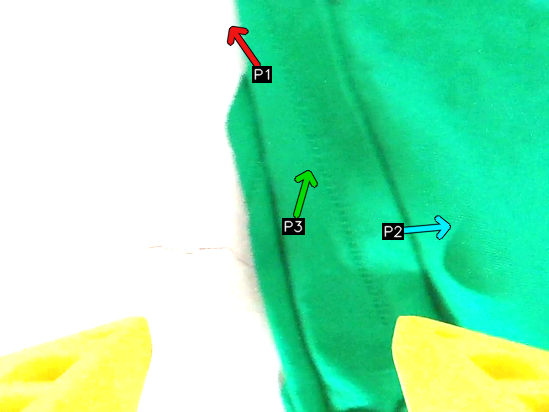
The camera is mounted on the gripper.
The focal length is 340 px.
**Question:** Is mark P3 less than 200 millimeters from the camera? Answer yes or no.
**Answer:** yes

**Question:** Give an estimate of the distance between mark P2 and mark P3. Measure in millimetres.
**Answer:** 54 millimeters

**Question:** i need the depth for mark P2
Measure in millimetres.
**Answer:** 121 millimeters

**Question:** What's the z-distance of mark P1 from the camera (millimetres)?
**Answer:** 116 millimeters

